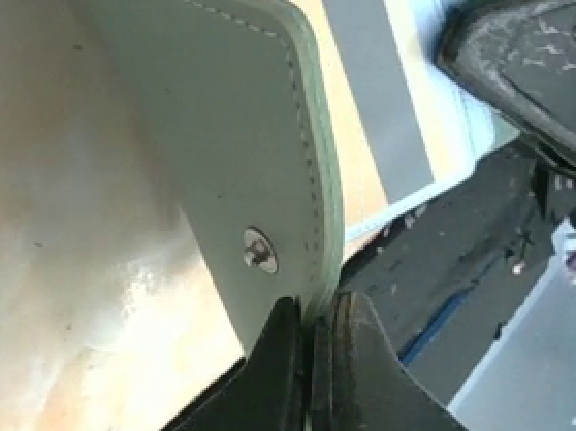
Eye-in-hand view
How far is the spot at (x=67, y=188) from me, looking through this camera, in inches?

Around 7.2 inches.

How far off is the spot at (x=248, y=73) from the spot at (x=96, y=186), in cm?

Straight line: 7.0 centimeters.

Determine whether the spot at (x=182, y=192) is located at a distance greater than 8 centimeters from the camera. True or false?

true

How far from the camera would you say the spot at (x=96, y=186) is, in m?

It's roughly 0.191 meters from the lens.

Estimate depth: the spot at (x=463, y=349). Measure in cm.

About 40.4 centimeters.

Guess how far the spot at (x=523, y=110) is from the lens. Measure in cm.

I'd say 20.6 centimeters.

